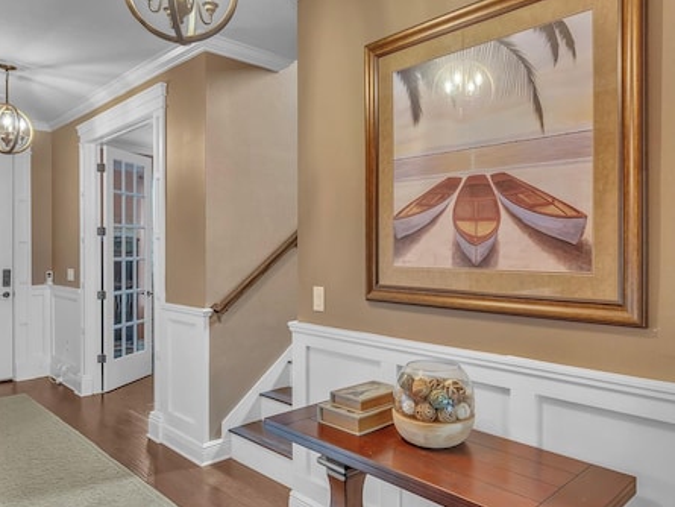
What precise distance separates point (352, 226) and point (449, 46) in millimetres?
829

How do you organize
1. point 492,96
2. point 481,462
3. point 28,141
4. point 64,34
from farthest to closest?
point 28,141
point 64,34
point 492,96
point 481,462

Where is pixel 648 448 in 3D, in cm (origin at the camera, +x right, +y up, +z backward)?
(85, -53, -139)

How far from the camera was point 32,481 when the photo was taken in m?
2.97

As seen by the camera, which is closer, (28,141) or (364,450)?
(364,450)

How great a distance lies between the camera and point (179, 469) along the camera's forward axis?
3131 millimetres

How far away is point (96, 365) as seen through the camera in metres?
4.75

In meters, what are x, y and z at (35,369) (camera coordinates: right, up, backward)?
(-3.03, -1.17, -5.40)

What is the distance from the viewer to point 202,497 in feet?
9.10

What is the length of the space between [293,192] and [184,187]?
2.38ft

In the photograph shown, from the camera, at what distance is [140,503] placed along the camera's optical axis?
2692 millimetres

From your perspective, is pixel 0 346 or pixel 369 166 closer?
pixel 369 166

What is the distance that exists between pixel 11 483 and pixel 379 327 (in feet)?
7.64

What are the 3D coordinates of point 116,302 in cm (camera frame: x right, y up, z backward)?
(-202, -45, -488)

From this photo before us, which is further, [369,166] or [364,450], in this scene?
[369,166]

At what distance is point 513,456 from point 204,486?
200cm

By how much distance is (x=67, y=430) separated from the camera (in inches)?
149

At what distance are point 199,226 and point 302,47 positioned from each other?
1.31 meters

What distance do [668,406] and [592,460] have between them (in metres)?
0.29

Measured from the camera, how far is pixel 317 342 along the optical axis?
2.44m

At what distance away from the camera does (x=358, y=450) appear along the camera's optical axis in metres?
1.52

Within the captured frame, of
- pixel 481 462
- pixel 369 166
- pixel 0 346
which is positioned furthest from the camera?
pixel 0 346

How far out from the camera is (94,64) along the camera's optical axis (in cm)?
372
